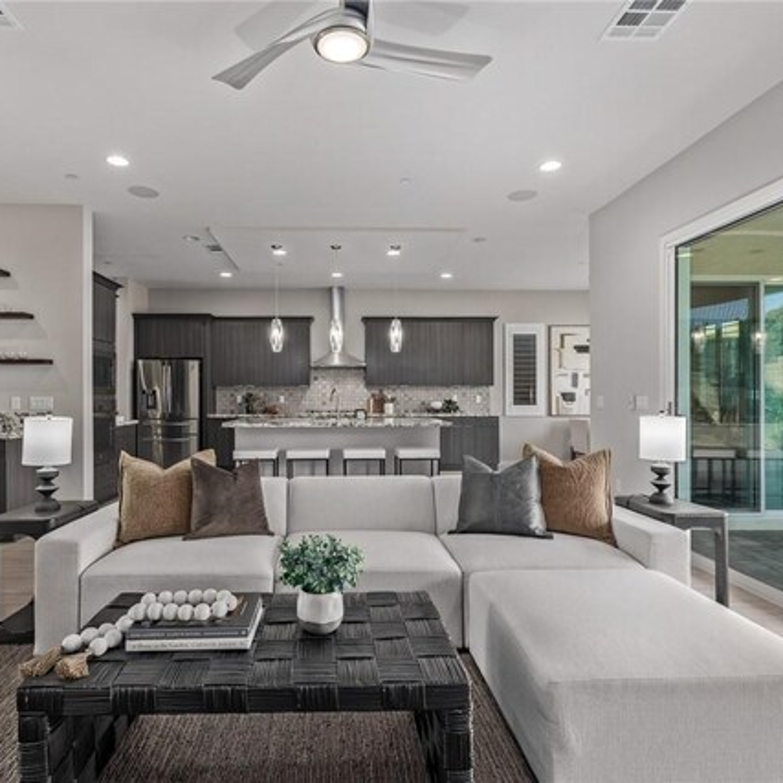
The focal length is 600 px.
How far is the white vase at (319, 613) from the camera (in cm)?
188.9
